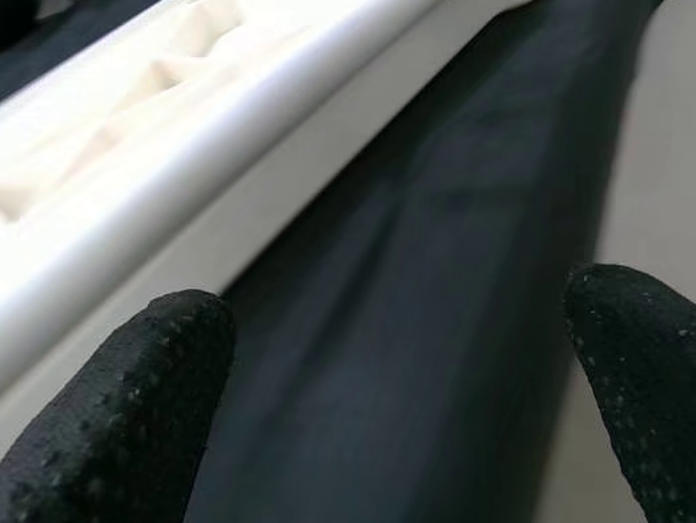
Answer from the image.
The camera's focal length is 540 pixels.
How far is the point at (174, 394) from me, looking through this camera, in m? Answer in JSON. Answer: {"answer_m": 0.074}
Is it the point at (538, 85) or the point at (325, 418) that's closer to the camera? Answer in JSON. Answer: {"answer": "point at (325, 418)"}
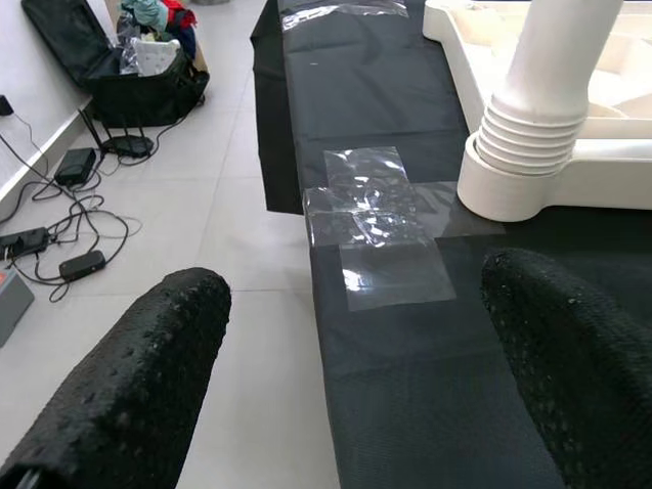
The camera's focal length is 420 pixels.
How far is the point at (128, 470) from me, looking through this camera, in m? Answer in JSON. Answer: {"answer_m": 0.059}
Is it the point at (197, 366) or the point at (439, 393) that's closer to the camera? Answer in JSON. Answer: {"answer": "point at (197, 366)"}
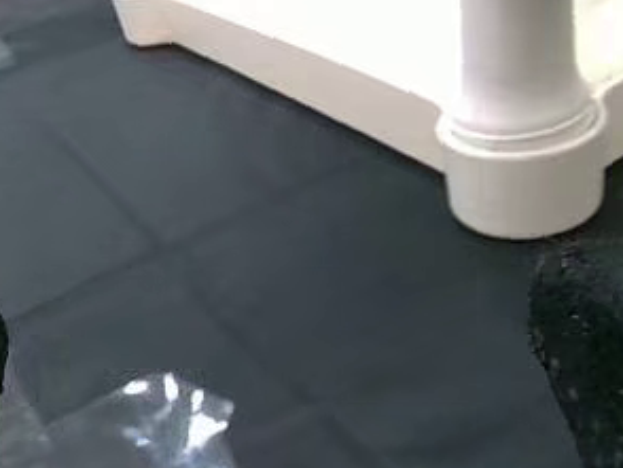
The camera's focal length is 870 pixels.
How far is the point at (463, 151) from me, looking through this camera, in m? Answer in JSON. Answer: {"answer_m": 0.307}
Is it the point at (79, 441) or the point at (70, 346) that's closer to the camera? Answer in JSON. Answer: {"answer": "point at (79, 441)"}
